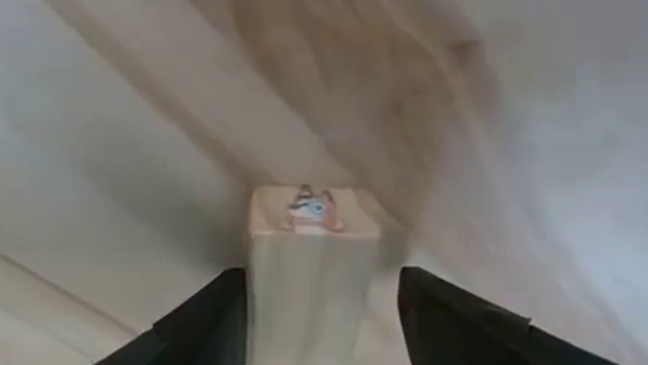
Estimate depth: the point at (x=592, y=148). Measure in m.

0.097 m

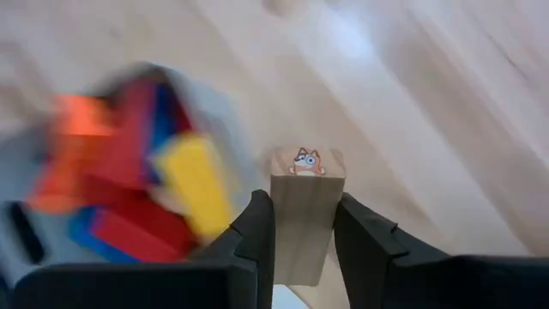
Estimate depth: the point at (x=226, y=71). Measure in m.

0.230 m

